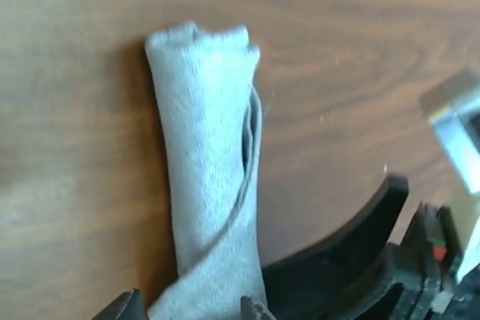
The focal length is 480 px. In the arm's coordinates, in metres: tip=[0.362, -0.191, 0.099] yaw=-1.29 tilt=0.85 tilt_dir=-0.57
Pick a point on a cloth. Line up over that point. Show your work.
Cloth: at (201, 70)
Going straight down, the gripper lands at: (67, 232)
Offset right in the picture ≈ 0.048 m
Offset up in the picture ≈ 0.067 m
Picture right, in the arm's axes = (cos(yaw), sin(yaw)) = (cos(-1.29), sin(-1.29)) = (0.277, -0.961)
Picture up, in the arm's axes = (-sin(yaw), cos(yaw)) = (0.961, 0.277)
Move = offset right * picture right + offset up * picture up = 0.048 * (0.277, -0.961) + 0.067 * (0.961, 0.277) = (0.078, -0.028) m
New position = tip + move = (0.362, -0.191) + (0.078, -0.028) = (0.440, -0.219) m
Distance to move = sqrt(0.078^2 + (-0.028)^2) = 0.083 m
Lined up before moving (within 0.02 m)? 0.083 >= 0.02, so no
